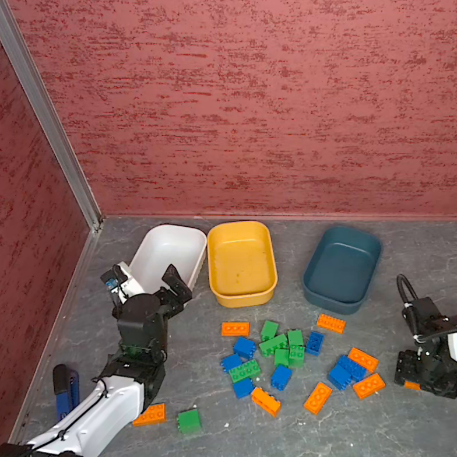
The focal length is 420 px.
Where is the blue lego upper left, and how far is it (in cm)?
(243, 347), 95.9 cm
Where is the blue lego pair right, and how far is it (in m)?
(345, 372), 0.913 m
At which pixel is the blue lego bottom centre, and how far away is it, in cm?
(280, 376), 93.1 cm
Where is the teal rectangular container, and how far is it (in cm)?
(338, 273), 113.5 cm
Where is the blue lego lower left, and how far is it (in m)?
(241, 390), 0.909 m
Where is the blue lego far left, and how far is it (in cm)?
(231, 362), 94.0 cm
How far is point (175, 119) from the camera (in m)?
1.020
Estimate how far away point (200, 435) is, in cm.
85.2
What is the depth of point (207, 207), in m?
1.257
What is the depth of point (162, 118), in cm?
101.5
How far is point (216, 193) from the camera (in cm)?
120.4
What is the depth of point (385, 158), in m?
1.109
